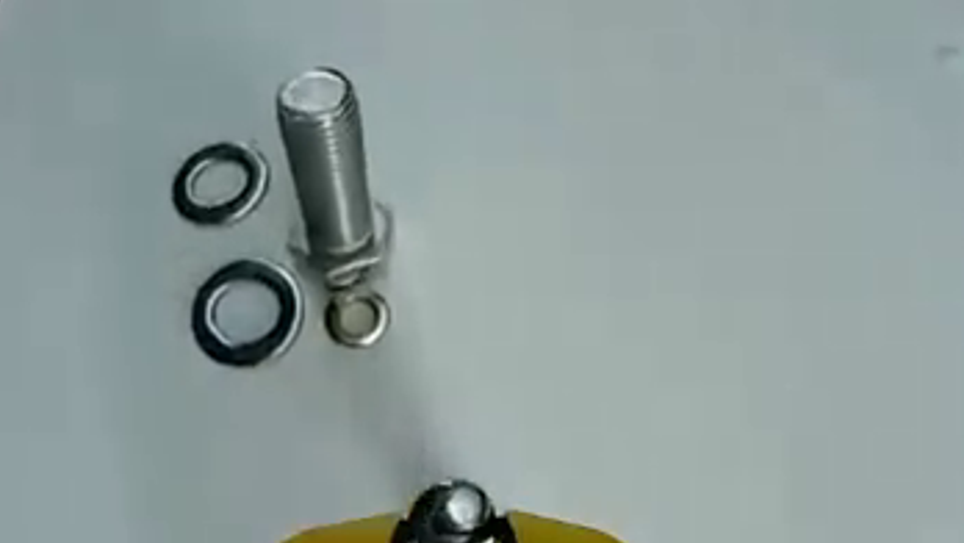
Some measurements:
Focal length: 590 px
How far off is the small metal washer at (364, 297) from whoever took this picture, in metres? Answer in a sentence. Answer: The distance between the lens and the small metal washer at (364, 297) is 0.177 m.
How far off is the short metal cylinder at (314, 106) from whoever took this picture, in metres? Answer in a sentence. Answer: The distance between the lens and the short metal cylinder at (314, 106) is 0.126 m.
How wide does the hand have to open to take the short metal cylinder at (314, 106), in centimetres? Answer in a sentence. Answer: The span of the short metal cylinder at (314, 106) from edge to edge is 1.8 cm.
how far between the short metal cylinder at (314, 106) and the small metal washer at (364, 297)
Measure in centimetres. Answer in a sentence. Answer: The segment joining the short metal cylinder at (314, 106) and the small metal washer at (364, 297) has a length of 6.8 cm.
